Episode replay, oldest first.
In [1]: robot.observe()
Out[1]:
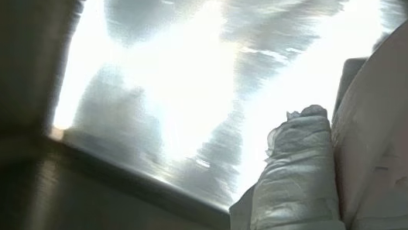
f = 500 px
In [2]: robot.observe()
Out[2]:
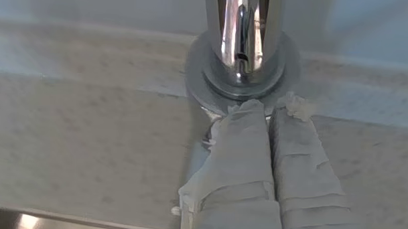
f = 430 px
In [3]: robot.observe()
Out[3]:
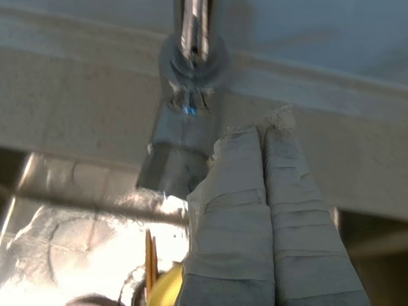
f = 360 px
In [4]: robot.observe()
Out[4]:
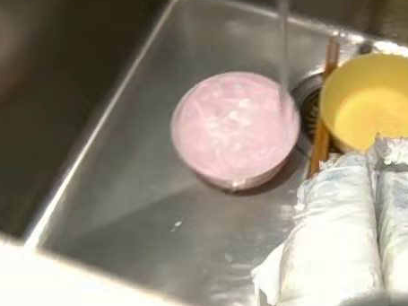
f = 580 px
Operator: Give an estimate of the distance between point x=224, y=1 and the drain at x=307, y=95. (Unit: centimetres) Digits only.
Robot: 16.4
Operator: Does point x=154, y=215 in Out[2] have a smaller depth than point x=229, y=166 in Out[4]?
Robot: yes
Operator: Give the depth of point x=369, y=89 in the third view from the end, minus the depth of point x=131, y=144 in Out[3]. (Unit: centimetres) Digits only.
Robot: -7.1
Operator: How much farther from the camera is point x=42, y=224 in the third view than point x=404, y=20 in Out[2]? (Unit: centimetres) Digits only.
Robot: 29.7
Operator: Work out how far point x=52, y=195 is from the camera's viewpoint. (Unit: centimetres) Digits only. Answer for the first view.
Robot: 34.7
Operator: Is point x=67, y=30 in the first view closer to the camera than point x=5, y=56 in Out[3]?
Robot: no
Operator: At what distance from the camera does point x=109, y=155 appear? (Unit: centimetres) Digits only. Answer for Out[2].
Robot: 28.0
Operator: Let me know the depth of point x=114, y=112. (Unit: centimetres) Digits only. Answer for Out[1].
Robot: 39.3
